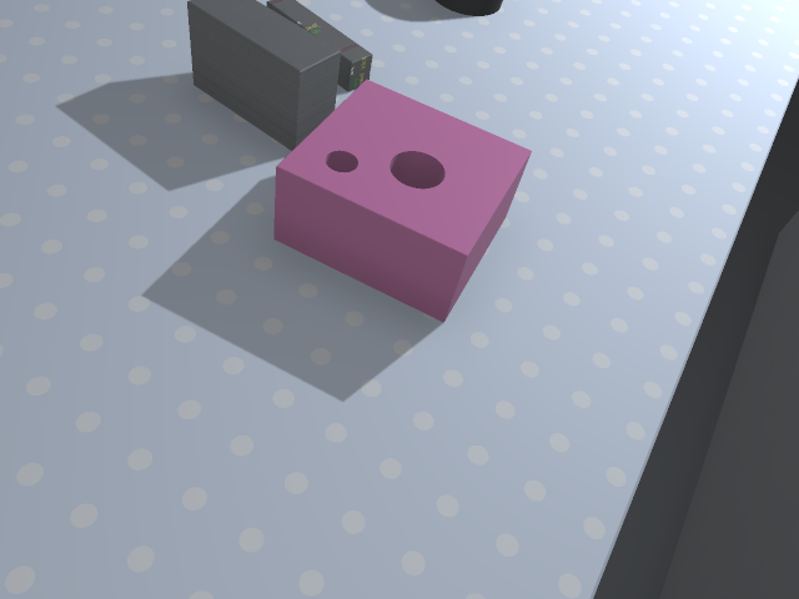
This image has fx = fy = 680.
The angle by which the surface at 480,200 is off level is 0 deg.
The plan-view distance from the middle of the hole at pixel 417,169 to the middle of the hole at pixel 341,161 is 49mm.
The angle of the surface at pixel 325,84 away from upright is 0 deg.
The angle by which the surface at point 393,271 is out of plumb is 0 deg.
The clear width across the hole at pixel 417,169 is 36mm.
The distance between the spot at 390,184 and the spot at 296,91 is 118mm.
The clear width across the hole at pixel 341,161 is 21mm.
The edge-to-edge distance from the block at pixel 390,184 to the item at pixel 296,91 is 28mm.
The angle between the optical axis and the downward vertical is 40 deg.
